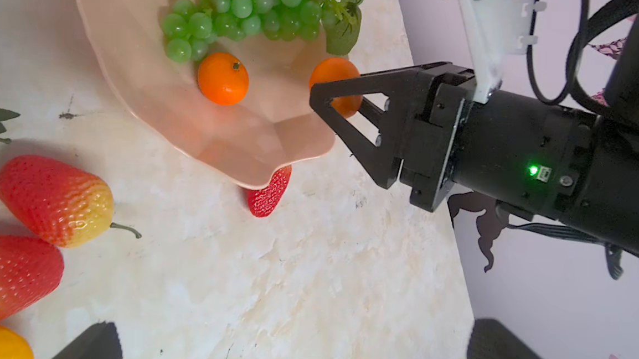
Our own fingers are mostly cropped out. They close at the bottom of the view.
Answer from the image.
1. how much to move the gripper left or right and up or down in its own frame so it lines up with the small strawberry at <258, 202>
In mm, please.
left 26 mm / down 101 mm
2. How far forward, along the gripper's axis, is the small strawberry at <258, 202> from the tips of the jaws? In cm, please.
19.5 cm
